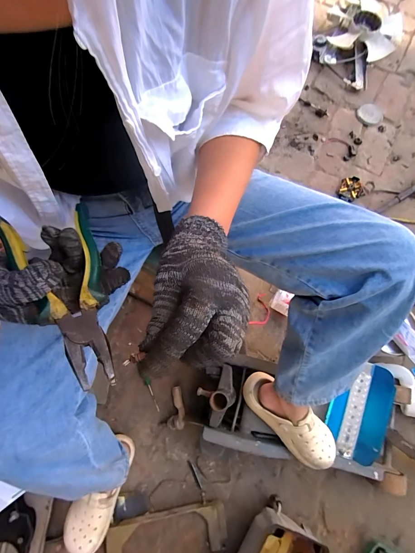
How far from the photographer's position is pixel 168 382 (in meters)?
0.841

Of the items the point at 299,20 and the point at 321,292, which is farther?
the point at 321,292

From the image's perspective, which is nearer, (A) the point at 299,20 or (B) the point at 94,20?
(B) the point at 94,20

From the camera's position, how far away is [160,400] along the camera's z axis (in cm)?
83.0

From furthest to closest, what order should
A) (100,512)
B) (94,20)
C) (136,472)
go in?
(136,472)
(100,512)
(94,20)

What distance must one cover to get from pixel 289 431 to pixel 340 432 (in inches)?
7.36

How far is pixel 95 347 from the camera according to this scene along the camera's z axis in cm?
24.7

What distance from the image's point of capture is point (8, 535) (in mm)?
684

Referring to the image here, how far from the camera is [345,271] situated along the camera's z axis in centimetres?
41.3

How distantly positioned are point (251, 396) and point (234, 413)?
0.085 m

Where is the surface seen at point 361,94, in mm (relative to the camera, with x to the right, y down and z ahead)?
(612, -724, 1124)

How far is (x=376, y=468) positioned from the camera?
71.4cm

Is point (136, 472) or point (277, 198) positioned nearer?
point (277, 198)

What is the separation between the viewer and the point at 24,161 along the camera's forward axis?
0.807 ft

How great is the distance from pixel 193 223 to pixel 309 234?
0.229 meters

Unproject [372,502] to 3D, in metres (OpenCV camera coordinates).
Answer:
(0.443, 0.608, 0.759)

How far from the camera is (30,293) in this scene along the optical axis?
23.5cm

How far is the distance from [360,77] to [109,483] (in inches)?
60.74

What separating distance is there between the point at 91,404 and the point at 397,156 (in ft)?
4.190

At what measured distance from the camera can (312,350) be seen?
1.662 ft

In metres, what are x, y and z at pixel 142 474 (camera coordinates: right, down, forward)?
(-0.178, 0.546, 0.780)

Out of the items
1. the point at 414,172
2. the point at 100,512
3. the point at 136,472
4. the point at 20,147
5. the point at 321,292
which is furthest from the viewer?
the point at 414,172

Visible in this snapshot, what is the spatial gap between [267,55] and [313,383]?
540 millimetres
